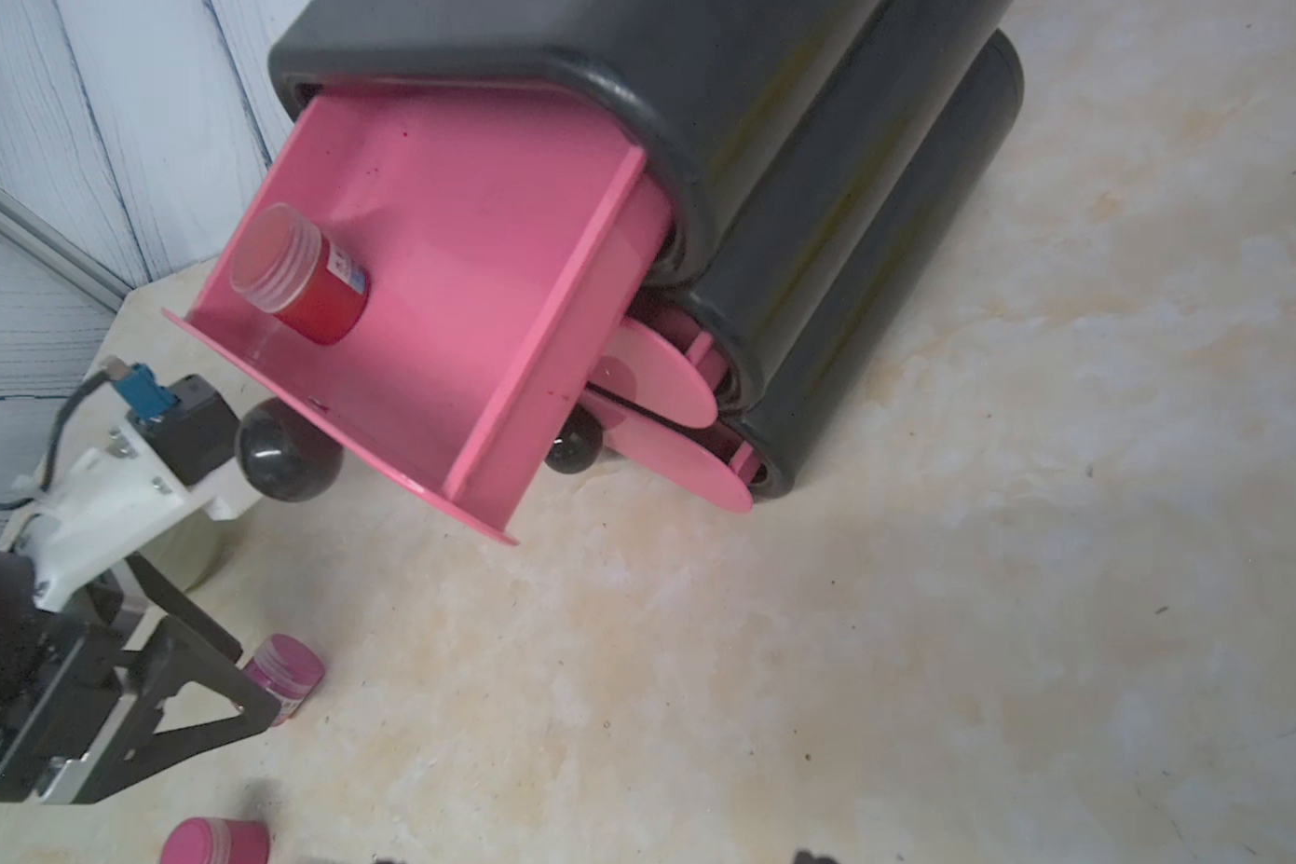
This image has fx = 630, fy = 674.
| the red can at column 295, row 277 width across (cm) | 3.0 |
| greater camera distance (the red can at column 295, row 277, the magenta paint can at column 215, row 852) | magenta paint can |
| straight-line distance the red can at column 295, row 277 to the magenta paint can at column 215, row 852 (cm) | 23.5 |
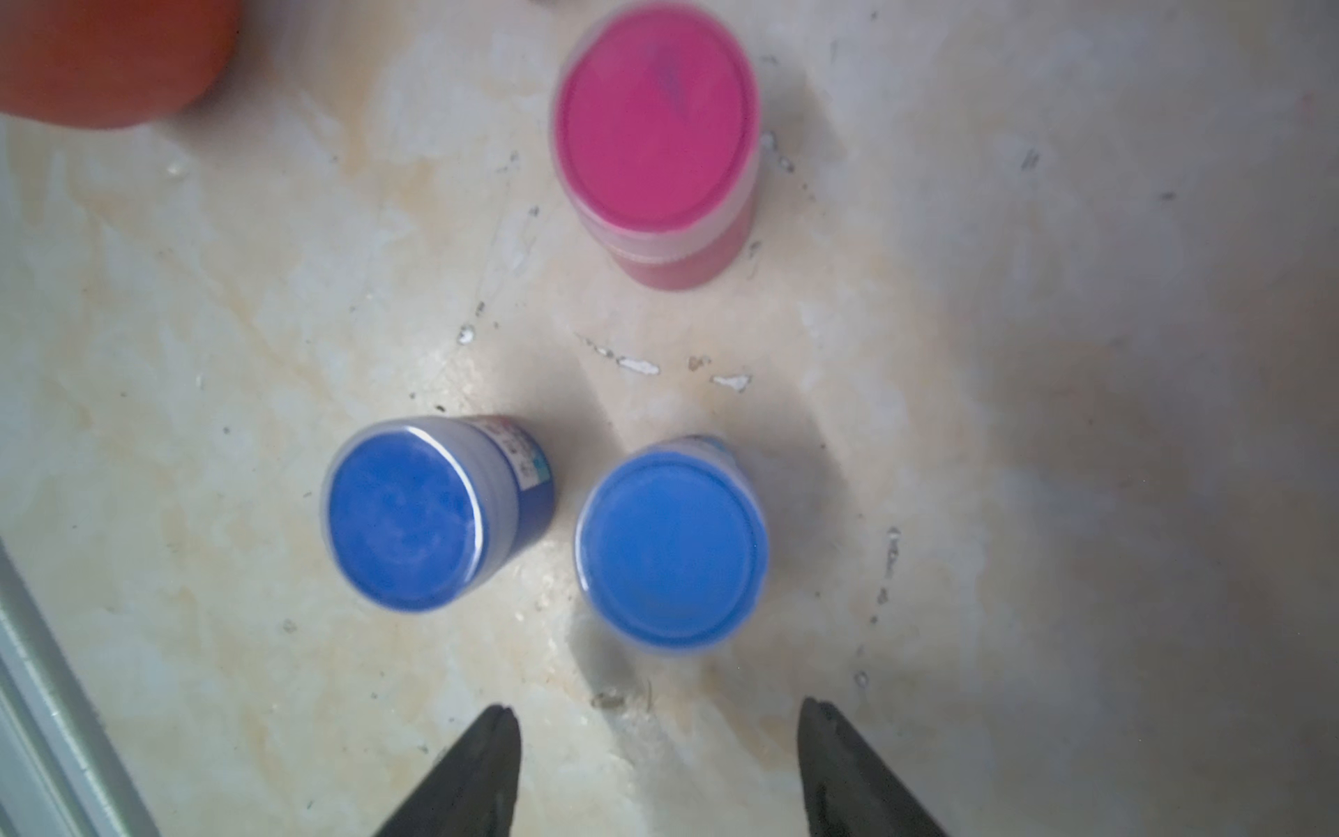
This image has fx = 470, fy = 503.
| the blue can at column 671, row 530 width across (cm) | 3.2 |
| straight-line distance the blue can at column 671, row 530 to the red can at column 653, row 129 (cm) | 5.8 |
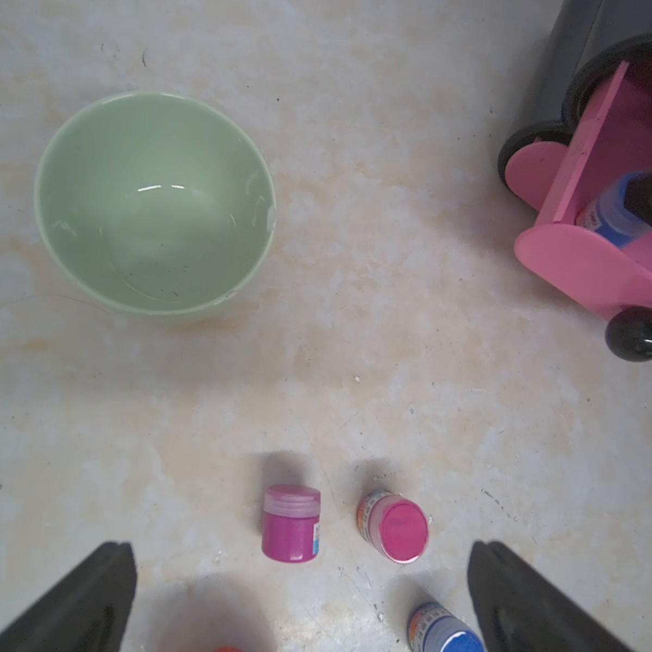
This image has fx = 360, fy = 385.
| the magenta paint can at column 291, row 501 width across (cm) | 3.1 |
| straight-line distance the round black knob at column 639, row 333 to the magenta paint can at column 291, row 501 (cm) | 20.9 |
